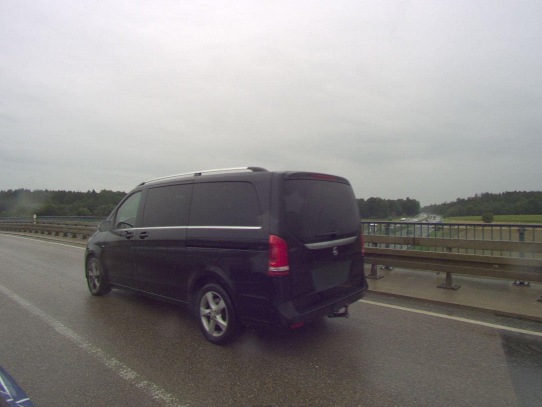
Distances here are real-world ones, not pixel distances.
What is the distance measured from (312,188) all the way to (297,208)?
0.68 ft

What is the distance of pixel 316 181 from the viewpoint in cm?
286

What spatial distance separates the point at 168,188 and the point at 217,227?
116 centimetres

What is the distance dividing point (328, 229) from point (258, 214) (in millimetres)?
704

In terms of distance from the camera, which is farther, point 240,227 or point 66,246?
point 66,246

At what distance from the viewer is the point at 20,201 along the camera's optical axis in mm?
56061

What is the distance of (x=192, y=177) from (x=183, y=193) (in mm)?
259

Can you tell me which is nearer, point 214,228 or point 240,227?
point 240,227

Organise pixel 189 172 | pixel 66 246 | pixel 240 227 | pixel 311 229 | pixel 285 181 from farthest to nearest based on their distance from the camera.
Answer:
pixel 66 246 > pixel 189 172 > pixel 240 227 > pixel 285 181 > pixel 311 229

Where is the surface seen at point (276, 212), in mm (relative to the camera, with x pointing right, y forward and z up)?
(53, 3018, -79)

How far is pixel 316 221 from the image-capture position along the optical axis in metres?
2.74

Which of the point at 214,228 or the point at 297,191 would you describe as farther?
the point at 214,228

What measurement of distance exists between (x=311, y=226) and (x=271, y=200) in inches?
18.6

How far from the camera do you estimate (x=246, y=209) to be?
10.6ft

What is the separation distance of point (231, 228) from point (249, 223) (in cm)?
37

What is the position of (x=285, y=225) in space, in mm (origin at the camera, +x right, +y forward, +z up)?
(132, 2980, -183)

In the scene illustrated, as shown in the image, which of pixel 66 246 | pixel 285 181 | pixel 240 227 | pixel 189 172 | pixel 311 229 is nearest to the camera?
pixel 311 229

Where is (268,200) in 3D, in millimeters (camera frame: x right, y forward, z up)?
(-24, 2999, 28)

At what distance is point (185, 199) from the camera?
399 centimetres

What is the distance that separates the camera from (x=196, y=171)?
166 inches

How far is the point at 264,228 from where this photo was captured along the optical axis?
315cm

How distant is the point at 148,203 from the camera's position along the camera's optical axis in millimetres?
4600

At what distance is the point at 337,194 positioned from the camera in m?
2.71
